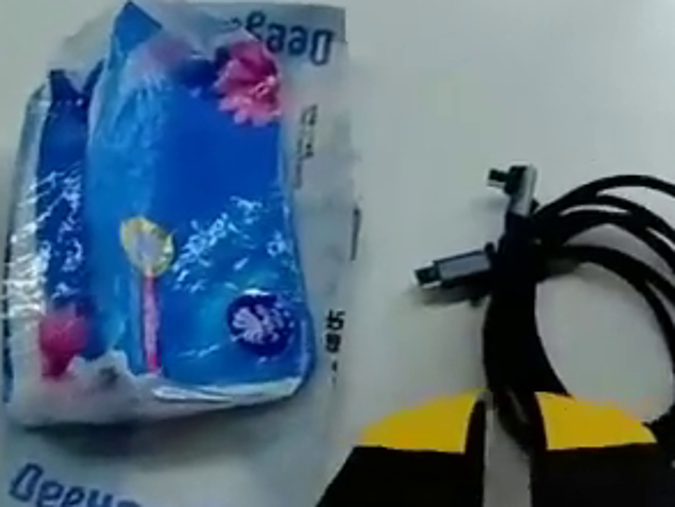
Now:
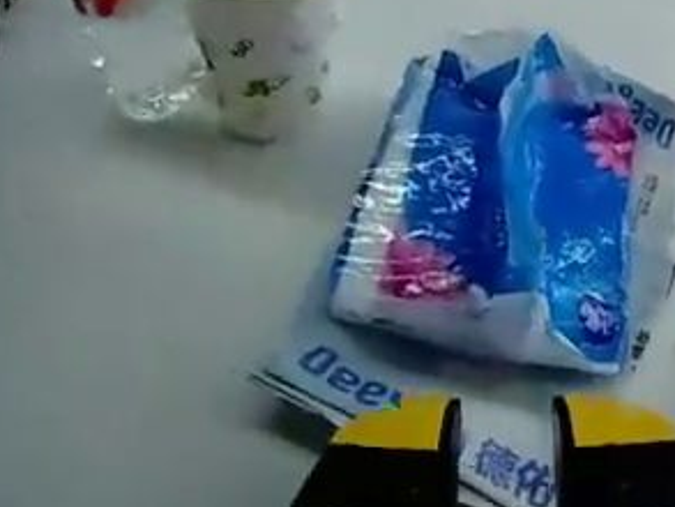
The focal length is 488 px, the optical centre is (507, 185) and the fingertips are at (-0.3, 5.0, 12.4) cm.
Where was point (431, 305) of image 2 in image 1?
[68, 387]
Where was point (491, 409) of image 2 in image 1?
[195, 474]
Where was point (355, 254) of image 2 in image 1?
[16, 349]
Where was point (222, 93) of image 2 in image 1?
out of view
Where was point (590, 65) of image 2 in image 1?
[195, 10]
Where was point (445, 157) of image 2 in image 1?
[65, 196]
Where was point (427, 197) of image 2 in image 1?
[57, 252]
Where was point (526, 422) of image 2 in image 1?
[234, 476]
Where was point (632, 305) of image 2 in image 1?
[310, 284]
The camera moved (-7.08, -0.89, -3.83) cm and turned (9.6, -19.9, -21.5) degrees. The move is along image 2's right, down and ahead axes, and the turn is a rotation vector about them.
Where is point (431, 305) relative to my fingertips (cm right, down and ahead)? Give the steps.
In image 1: (68, 387)
Lens distortion: too large to triangulate
Depth: about 14.5 cm
Right of the camera = (x - centre x) * depth / focal length = (431 - 507) * 14.5 / 488 = -2.3 cm
Down from the camera = (y - centre y) * depth / focal length = (305 - 185) * 14.5 / 488 = 3.6 cm
Offset = (right, down, depth) - fingertips = (-2.3, 3.6, 14.5) - (-0.3, 5.0, 12.4) = (-2.0, -1.4, 2.1) cm
Between the fingers? no
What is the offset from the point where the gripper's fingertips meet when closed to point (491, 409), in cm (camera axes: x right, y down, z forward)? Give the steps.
In image 1: (195, 474)
Lens distortion: too large to triangulate
Depth: about 14.7 cm
Right of the camera: about -0.5 cm
Down from the camera: about 7.3 cm
Offset = (right, down, depth) - fingertips = (-0.5, 7.3, 14.7) - (-0.3, 5.0, 12.4) = (-0.2, 2.3, 2.3) cm
Between the fingers? no
